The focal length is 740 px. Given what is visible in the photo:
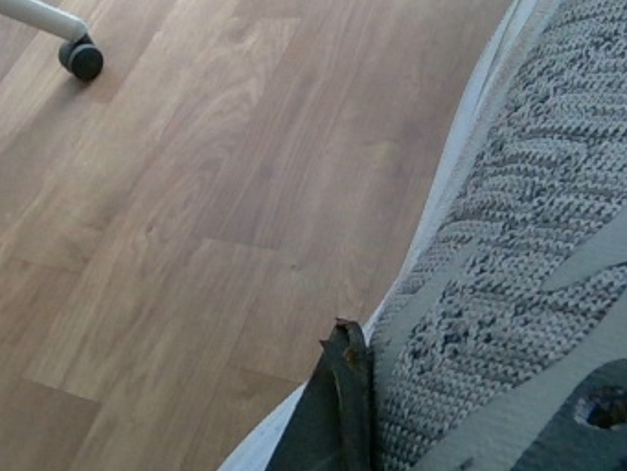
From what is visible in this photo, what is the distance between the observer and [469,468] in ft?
0.24

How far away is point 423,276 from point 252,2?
0.96 meters

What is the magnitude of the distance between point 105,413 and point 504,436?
2.251 ft

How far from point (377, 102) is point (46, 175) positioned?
0.43 meters

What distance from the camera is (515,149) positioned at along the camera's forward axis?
10.4cm

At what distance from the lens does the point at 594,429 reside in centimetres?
6.5

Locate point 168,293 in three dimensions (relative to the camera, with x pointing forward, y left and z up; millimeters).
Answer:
(758, 149, -59)

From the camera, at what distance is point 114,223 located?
0.84m

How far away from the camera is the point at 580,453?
0.208ft

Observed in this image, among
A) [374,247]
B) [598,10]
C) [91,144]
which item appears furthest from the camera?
[91,144]

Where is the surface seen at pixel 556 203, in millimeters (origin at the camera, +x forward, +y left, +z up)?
(91, -30, 4)

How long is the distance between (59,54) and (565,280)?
102.2 cm

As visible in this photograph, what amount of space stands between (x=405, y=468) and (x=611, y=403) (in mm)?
23

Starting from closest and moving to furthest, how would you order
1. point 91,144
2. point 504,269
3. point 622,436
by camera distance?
point 622,436 → point 504,269 → point 91,144

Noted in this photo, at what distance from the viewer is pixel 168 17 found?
3.419ft

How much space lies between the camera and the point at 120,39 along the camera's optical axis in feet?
3.44

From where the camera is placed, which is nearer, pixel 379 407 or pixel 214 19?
pixel 379 407

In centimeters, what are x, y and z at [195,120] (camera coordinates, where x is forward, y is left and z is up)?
(89.5, 14.5, 14.2)

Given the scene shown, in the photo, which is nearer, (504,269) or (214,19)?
(504,269)

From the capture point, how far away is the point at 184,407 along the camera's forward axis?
2.234 ft

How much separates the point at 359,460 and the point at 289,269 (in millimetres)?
649

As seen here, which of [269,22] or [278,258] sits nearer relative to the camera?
[278,258]

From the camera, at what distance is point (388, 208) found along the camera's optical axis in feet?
2.39
